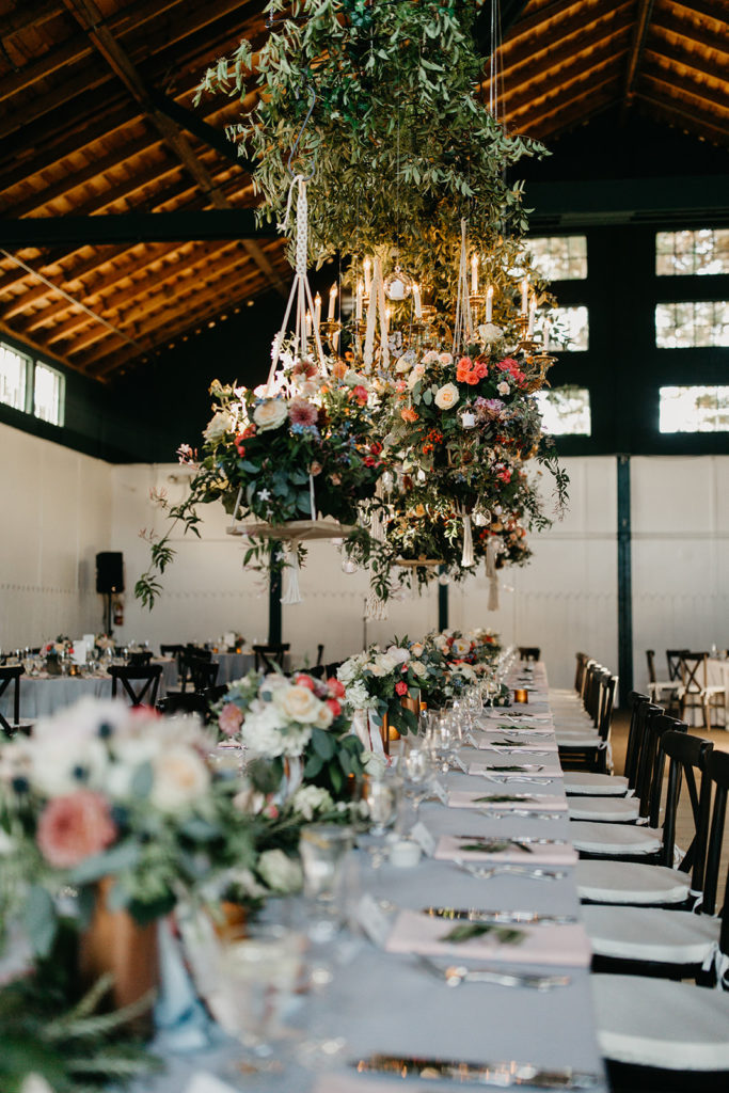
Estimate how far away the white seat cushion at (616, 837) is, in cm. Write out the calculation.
Edges: (571, 838), (662, 843)
Physical size ≈ 33.8 cm
Apparent size = sqrt((662 - 571)^2 + (843 - 838)^2) = 91 px
Focal length ≈ 990 px
Depth = focal length * physical size / apparent size = 990 * 33.8 / 91 = 367.7 cm
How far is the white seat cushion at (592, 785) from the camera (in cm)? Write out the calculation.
Edges: (563, 783), (628, 784)
Physical size ≈ 31.2 cm
Apparent size = sqrt((628 - 563)^2 + (784 - 783)^2) = 65 px
Depth = focal length * physical size / apparent size = 990 * 31.2 / 65 = 475.2 cm
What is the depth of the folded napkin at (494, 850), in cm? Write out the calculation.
Edges: (429, 848), (576, 853)
Physical size ≈ 33.4 cm
Apparent size = sqrt((576 - 429)^2 + (853 - 848)^2) = 147 px
Depth = focal length * physical size / apparent size = 990 * 33.4 / 147 = 224.9 cm
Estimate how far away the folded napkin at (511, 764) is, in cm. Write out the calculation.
Edges: (462, 762), (560, 766)
Physical size ≈ 34.8 cm
Apparent size = sqrt((560 - 462)^2 + (766 - 762)^2) = 98 px
Depth = focal length * physical size / apparent size = 990 * 34.8 / 98 = 351.6 cm
